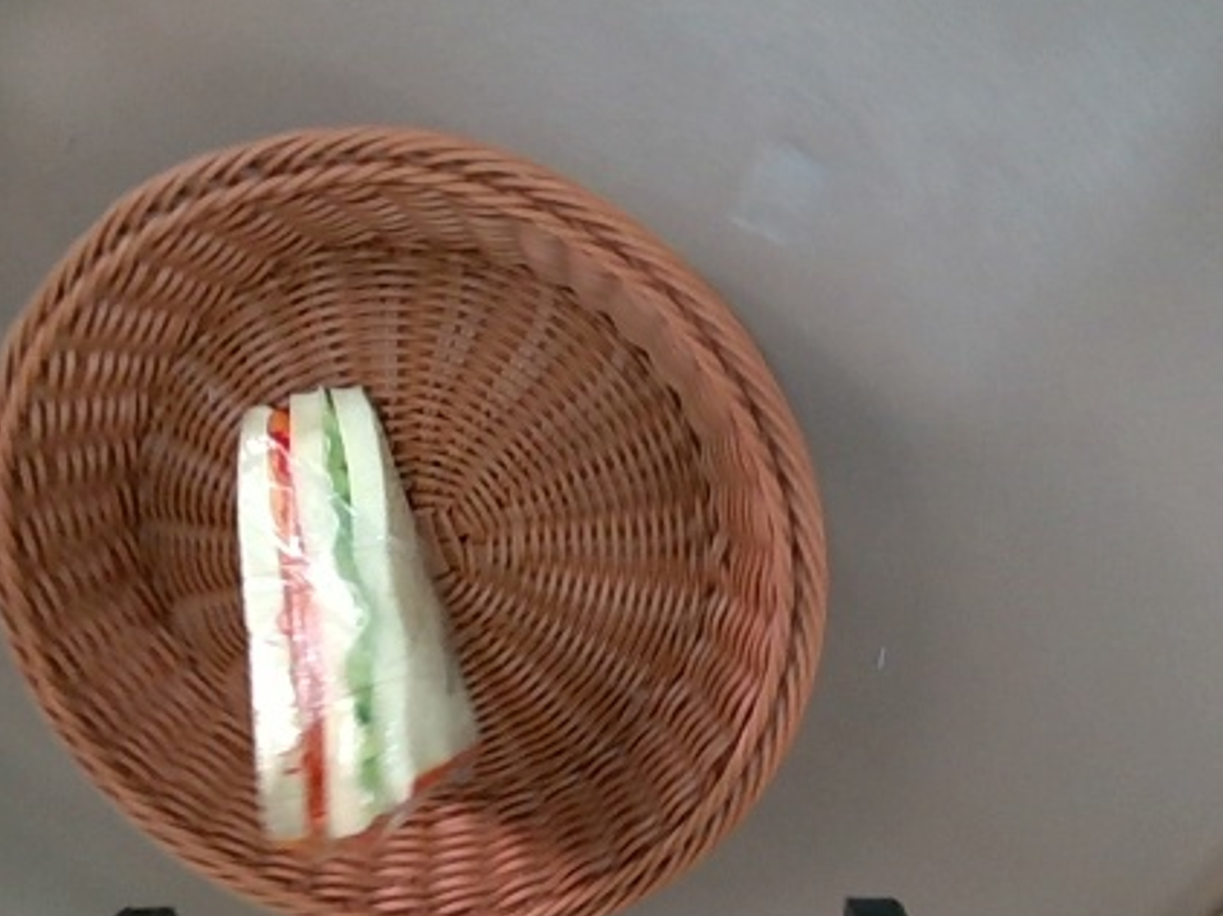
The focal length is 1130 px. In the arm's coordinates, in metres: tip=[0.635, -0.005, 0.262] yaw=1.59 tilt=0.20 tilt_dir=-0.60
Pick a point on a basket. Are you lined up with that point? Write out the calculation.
Basket: at (595, 439)
Where the gripper would land: (632, 426)
Error right in the image ≈ -0.013 m
Error up in the image ≈ -0.005 m
Image right, in the arm's axes = (cos(yaw), sin(yaw)) = (cos(1.59), sin(1.59)) = (-0.019, 1.000)
Image up, in the arm's axes = (-sin(yaw), cos(yaw)) = (-1.000, -0.019)
Move = error right × image right + error up × image up = -0.013 × (-0.019, 1.000) + (-0.005) × (-1.000, -0.019) = (0.005, -0.013) m
Target = tip + move = (0.635, -0.005) + (0.005, -0.013) = (0.640, -0.018) m
Length of the move = √(0.005² + (-0.013)²) = 0.014 m
Lined up (within 0.02 m)? 0.014 < 0.02, so yes
